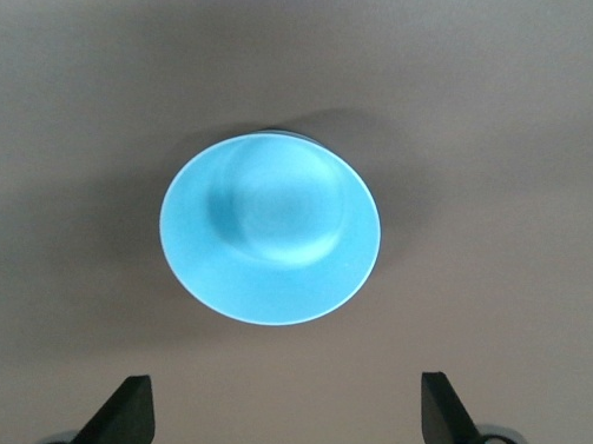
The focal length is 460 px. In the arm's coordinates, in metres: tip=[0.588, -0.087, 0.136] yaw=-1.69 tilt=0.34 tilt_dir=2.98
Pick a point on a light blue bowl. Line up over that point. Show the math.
Light blue bowl: at (271, 223)
Where the gripper would land: (301, 210)
Error right in the picture: about -0.019 m
Error up in the picture: about -0.008 m
Picture right, in the arm's axes = (cos(yaw), sin(yaw)) = (cos(-1.69), sin(-1.69)) = (-0.119, -0.993)
Picture up, in the arm's axes = (-sin(yaw), cos(yaw)) = (0.993, -0.119)
Move = error right * picture right + error up * picture up = -0.019 * (-0.119, -0.993) + (-0.008) * (0.993, -0.119) = (-0.006, 0.020) m
New position = tip + move = (0.588, -0.087) + (-0.006, 0.020) = (0.582, -0.067) m
Length of the move = sqrt((-0.006)^2 + 0.020^2) = 0.021 m
Lined up before the move (within 0.02 m)? 0.021 >= 0.02, so no
